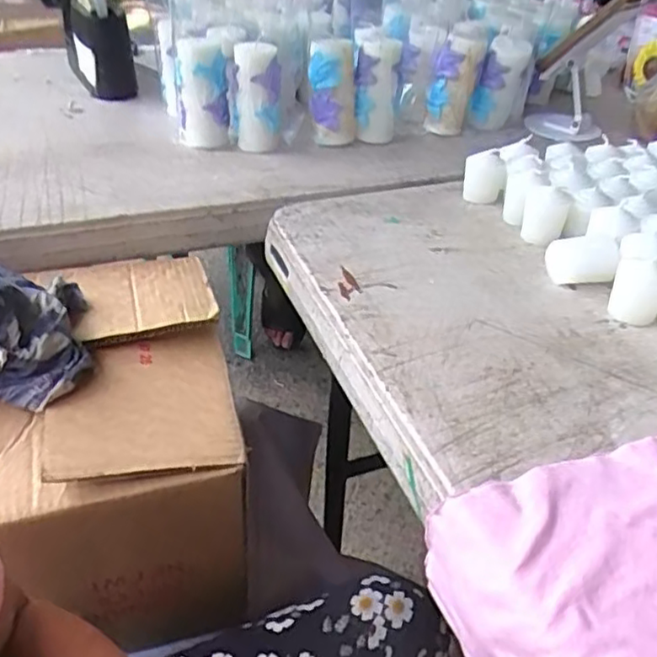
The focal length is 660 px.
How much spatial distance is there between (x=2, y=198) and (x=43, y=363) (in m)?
0.263

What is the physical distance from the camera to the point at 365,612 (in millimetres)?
459

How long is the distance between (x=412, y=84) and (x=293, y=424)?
468 mm

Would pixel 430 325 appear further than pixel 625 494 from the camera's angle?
Yes

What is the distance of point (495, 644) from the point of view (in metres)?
0.320

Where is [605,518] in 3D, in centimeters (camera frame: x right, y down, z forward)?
(14.5, 10.0, 34.5)

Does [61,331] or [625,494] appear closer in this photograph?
[625,494]

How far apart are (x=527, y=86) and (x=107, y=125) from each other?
0.612m

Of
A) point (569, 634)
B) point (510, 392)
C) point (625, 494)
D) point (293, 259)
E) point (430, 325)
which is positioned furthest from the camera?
point (293, 259)

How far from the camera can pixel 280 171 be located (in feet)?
2.448

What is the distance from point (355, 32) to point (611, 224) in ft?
1.761

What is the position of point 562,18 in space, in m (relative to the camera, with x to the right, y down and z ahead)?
(0.417, -0.553, 1.171)

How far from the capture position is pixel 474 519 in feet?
1.142

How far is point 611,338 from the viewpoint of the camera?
1.579 feet

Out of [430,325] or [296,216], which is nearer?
[430,325]

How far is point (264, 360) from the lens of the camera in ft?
5.486

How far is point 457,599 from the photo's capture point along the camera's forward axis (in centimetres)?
34.7

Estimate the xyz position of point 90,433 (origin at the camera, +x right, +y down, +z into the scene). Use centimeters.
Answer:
(-16.0, 7.1, 44.2)

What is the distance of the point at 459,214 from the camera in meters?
0.657

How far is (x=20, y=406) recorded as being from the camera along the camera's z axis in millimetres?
467

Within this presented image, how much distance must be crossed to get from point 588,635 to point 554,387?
173 mm

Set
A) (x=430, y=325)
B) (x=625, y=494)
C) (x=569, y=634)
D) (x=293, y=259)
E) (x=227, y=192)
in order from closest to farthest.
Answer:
(x=569, y=634)
(x=625, y=494)
(x=430, y=325)
(x=293, y=259)
(x=227, y=192)

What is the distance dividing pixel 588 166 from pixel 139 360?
0.470 metres
